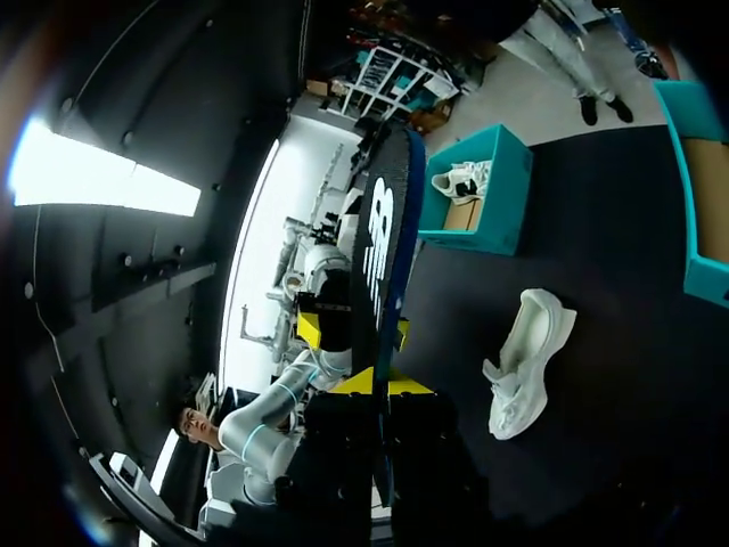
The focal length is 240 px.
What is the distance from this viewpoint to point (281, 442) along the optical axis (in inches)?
15.62

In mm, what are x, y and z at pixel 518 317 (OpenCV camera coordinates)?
(237, 64, 366)

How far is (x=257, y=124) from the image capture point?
3.685 metres

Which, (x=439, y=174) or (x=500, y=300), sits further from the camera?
(x=439, y=174)

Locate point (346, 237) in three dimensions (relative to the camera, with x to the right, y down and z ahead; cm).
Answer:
(-32.4, -38.7, 212.7)

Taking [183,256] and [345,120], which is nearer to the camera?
[183,256]

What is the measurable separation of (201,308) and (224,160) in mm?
3108

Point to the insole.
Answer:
(381, 258)

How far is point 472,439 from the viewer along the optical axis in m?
0.442

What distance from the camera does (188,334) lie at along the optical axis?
3.961 meters

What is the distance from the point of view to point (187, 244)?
324.1 centimetres

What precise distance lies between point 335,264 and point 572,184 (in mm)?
524

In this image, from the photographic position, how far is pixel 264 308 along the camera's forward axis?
4.482 m

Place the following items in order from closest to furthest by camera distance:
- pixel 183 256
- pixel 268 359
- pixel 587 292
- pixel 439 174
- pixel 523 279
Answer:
pixel 587 292 → pixel 523 279 → pixel 439 174 → pixel 183 256 → pixel 268 359

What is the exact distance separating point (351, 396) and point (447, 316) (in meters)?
0.641

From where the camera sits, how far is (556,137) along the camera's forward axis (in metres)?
1.120

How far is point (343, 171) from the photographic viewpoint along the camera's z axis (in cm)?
438.6

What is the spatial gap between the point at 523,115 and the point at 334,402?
2357mm
